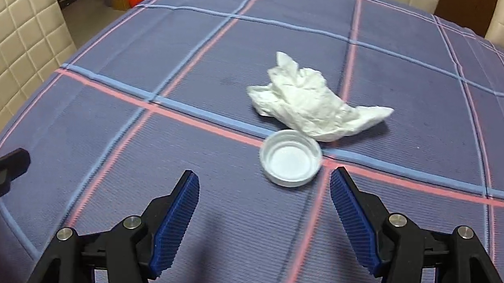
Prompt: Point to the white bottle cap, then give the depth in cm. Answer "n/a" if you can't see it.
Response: column 291, row 163, 16.4 cm

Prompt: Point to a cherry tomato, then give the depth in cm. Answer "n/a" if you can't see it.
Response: n/a

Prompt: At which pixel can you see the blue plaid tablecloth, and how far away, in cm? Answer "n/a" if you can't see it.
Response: column 224, row 60, 24.3 cm

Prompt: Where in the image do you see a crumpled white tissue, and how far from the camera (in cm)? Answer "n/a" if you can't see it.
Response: column 316, row 98, 17.1 cm

